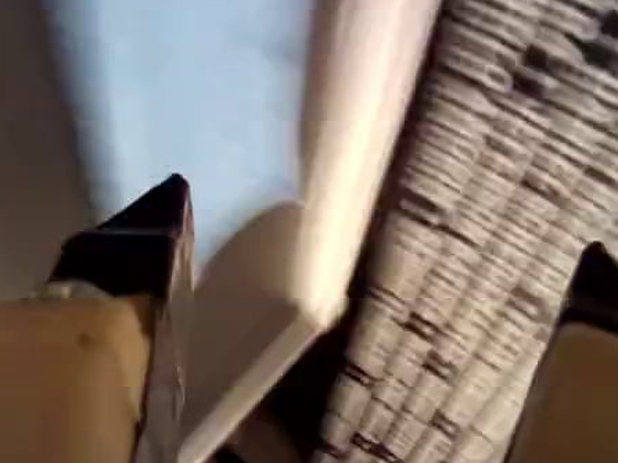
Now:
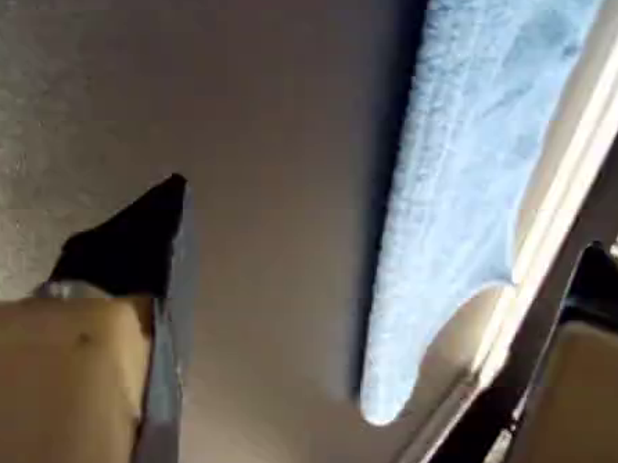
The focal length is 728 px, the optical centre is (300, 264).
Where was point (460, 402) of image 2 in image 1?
[299, 341]
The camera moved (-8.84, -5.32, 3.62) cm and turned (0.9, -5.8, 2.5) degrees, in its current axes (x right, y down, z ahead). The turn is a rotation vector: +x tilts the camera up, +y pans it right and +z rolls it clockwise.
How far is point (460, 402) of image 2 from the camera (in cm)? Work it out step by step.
In image 1: (299, 341)
Lens distortion: small
Corrected for the turn = (299, 341) rotated by (-0.9, 5.8, -2.5) degrees = (377, 351)
Shift in x = 377 - 460 = -83 px
Pixels from centre = 377 - 300 = 77 px
Depth = (focal length * move right - pixels from centre * move ahead) / shift = (728 * (-8.84) - 77 * 3.62) / (-83) = (-6435.52 - 278.74) / (-83) = -6714.26 / (-83) = 80.9 cm
